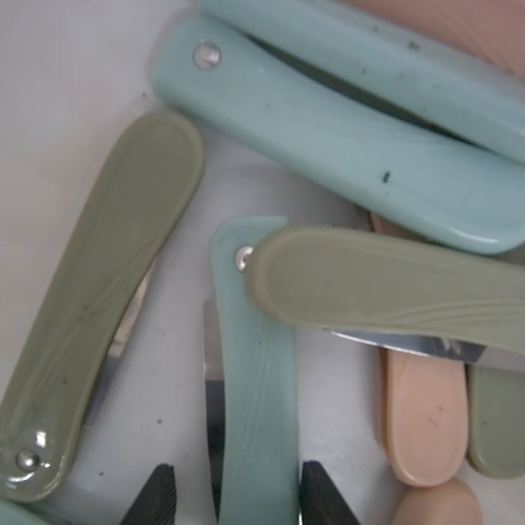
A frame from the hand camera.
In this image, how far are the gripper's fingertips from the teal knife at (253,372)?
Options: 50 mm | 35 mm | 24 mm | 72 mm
35 mm
